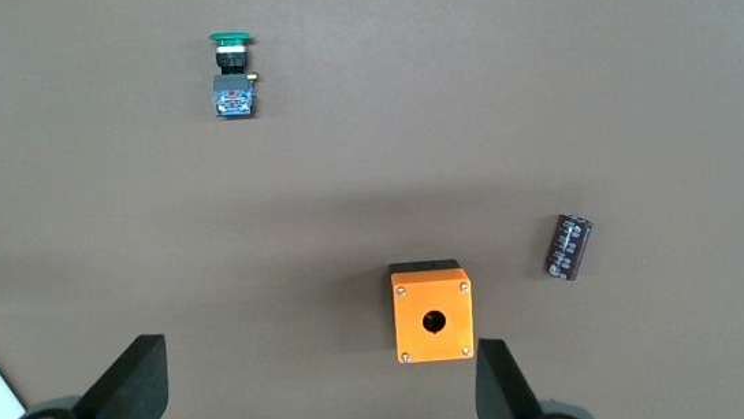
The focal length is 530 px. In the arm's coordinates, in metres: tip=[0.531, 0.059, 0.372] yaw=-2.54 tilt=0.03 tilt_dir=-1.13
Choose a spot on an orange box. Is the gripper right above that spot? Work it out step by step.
Orange box: at (432, 307)
Where the gripper would land: (345, 186)
Error right in the picture ≈ 0.081 m
Error up in the picture ≈ -0.107 m
Picture right, in the arm's axes = (cos(yaw), sin(yaw)) = (cos(-2.54), sin(-2.54)) = (-0.824, -0.566)
Picture up, in the arm's axes = (-sin(yaw), cos(yaw)) = (0.566, -0.824)
Move = error right × picture right + error up × picture up = 0.081 × (-0.824, -0.566) + (-0.107) × (0.566, -0.824) = (-0.127, 0.042) m
New position = tip + move = (0.531, 0.059) + (-0.127, 0.042) = (0.404, 0.101) m
Length of the move = √((-0.127)² + 0.042²) = 0.134 m
Lined up (within 0.02 m)? 0.134 ≥ 0.02, so no
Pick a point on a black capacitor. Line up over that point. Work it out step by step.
Black capacitor: at (572, 229)
Where the gripper would land: (345, 186)
Error right in the picture ≈ 0.228 m
Error up in the picture ≈ -0.045 m
Picture right, in the arm's axes = (cos(yaw), sin(yaw)) = (cos(-2.54), sin(-2.54)) = (-0.824, -0.566)
Picture up, in the arm's axes = (-sin(yaw), cos(yaw)) = (0.566, -0.824)
Move = error right × picture right + error up × picture up = 0.228 × (-0.824, -0.566) + (-0.045) × (0.566, -0.824) = (-0.213, -0.092) m
New position = tip + move = (0.531, 0.059) + (-0.213, -0.092) = (0.318, -0.033) m
Length of the move = √((-0.213)² + (-0.092)²) = 0.232 m
Lined up before the move (within 0.02 m)? 0.232 ≥ 0.02, so no
